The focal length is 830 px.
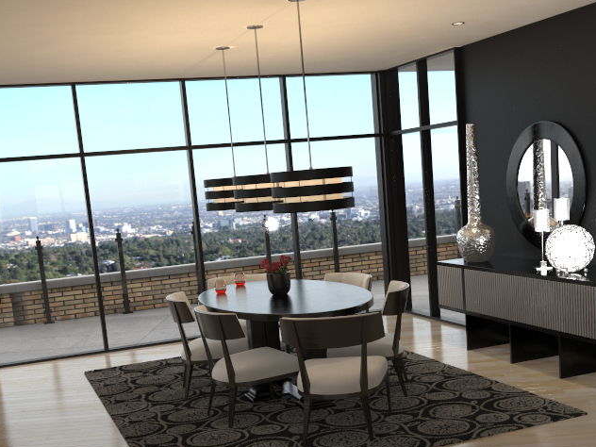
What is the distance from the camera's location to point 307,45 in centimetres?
739

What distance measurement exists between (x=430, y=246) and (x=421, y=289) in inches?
23.2

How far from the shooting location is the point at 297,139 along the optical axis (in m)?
9.28

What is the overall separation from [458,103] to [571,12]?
171cm

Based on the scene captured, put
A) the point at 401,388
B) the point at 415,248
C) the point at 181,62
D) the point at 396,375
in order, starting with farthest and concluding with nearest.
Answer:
the point at 415,248, the point at 181,62, the point at 396,375, the point at 401,388

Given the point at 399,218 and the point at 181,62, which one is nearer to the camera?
the point at 181,62

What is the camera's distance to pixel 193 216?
897 cm

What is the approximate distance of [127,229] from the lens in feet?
28.7

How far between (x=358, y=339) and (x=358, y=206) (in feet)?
15.6

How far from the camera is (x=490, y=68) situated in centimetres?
772

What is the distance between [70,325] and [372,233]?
139 inches

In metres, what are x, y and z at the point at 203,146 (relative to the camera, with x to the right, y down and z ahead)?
(-0.99, -0.80, 8.94)

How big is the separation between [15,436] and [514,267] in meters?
4.08

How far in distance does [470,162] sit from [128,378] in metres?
3.55

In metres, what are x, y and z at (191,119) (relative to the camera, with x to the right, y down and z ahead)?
(-1.11, -1.08, 8.95)

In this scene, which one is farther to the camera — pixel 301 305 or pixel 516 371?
pixel 516 371

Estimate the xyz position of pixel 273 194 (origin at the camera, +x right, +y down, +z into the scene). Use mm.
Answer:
(-154, -180, 5413)

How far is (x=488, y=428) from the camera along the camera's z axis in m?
5.00

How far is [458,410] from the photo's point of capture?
544 cm

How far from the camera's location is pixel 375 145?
966cm

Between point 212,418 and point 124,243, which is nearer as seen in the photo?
point 212,418

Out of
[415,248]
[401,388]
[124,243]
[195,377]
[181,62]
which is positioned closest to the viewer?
[401,388]

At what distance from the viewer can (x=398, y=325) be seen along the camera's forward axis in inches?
231
